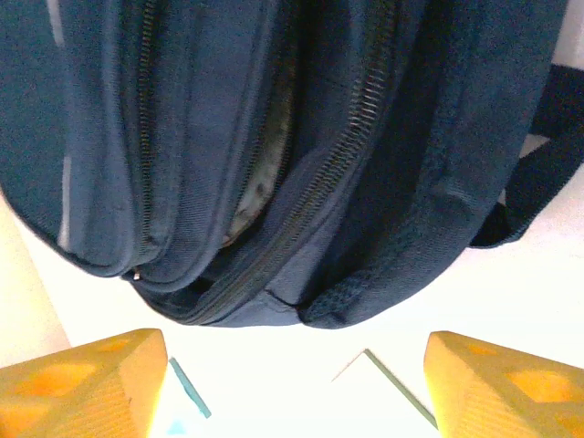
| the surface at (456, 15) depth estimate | 9.3 centimetres |
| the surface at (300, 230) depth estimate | 12.2 centimetres |
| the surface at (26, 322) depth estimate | 72.2 centimetres |
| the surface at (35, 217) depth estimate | 20.7 centimetres |
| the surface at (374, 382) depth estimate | 21.8 centimetres |
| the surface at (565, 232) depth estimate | 13.6 centimetres |
